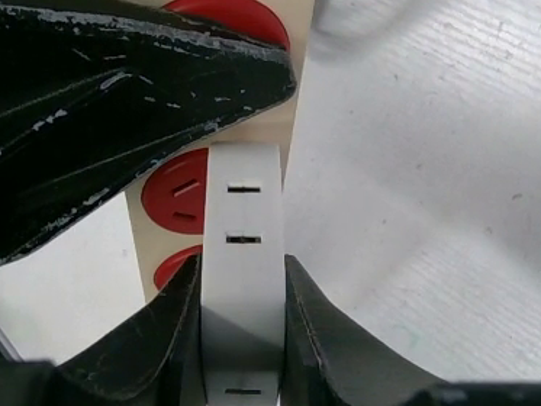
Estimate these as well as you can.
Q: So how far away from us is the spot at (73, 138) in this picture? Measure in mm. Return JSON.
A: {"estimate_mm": 111}
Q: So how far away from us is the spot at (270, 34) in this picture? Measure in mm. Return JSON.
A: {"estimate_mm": 118}
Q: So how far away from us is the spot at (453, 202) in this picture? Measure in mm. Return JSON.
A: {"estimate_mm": 258}
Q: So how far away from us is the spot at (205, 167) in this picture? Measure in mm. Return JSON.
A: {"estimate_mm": 139}
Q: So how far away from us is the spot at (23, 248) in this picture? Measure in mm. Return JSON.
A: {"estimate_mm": 118}
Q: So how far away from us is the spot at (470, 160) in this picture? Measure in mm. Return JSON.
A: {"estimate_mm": 253}
